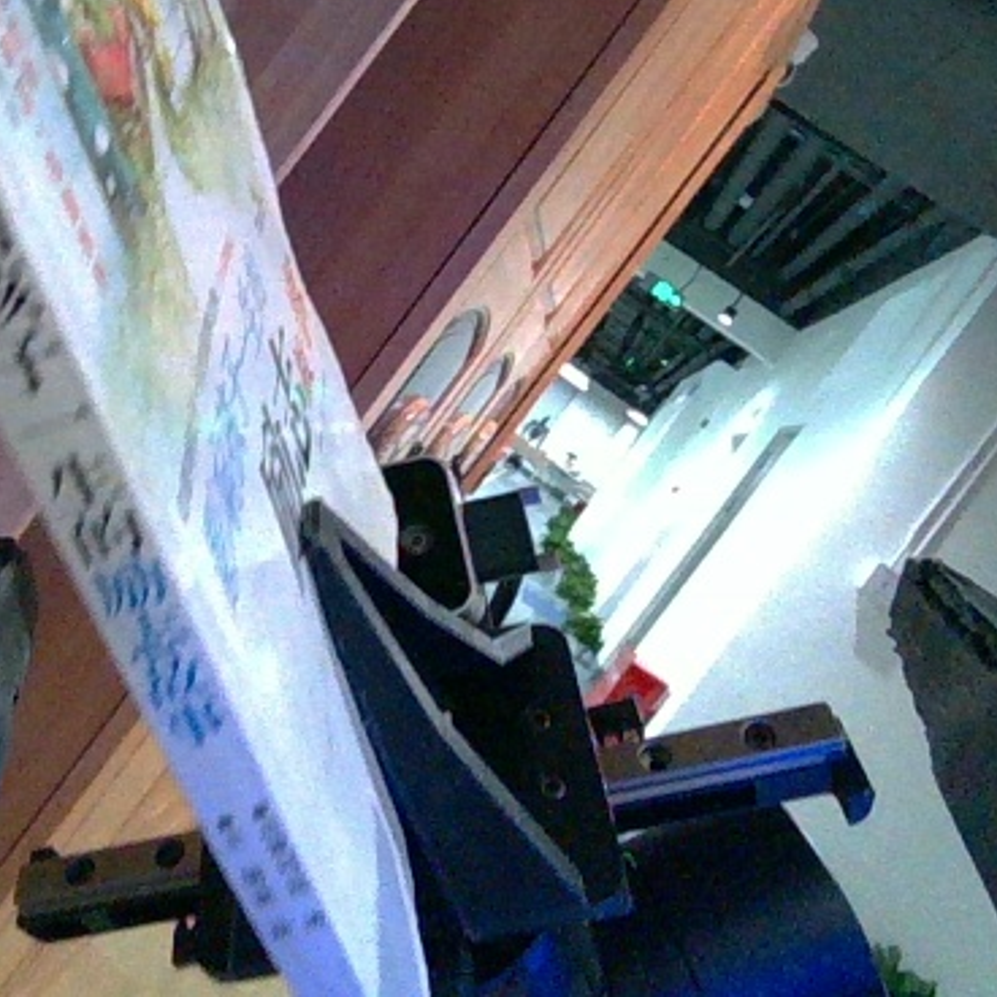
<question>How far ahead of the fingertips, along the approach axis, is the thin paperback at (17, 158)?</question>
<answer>9 millimeters</answer>
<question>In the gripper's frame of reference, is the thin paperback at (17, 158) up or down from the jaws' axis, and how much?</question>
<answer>39 millimeters up</answer>
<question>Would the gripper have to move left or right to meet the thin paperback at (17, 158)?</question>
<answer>left</answer>
